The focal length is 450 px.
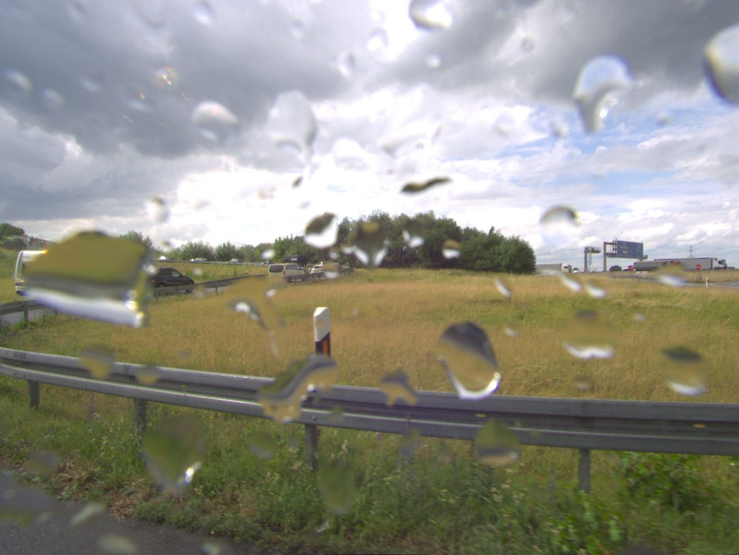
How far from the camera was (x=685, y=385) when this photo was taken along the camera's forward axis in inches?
283

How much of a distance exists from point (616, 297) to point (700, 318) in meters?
8.46

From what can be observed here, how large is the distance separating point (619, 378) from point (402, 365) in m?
4.01

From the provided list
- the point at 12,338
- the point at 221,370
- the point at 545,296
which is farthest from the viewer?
the point at 545,296

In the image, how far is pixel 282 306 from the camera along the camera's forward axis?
78.2 ft

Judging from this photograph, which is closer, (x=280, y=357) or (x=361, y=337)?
(x=280, y=357)

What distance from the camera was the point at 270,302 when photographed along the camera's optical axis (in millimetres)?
25923

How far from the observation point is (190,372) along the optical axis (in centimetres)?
826

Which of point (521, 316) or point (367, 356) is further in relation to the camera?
point (521, 316)

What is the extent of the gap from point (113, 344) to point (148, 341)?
1.25m

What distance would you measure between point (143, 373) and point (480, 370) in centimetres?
615

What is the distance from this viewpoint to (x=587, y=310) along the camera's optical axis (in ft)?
77.2

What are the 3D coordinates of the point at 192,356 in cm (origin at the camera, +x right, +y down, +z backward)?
(-381, 164, -983)

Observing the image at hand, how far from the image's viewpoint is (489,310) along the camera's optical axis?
24.8 metres

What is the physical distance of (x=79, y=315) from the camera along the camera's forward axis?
56.5ft

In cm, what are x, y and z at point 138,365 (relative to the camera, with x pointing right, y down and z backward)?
(-454, 166, -896)

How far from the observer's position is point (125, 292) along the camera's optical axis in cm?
2208

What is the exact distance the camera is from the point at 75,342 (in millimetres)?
11451

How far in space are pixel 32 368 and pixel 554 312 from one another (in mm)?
22196

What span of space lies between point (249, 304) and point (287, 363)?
51.1 ft

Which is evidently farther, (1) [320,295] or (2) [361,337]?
(1) [320,295]

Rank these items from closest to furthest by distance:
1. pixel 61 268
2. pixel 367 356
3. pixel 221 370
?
pixel 221 370
pixel 367 356
pixel 61 268

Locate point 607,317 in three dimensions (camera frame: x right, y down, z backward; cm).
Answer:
(1158, 184, -2185)
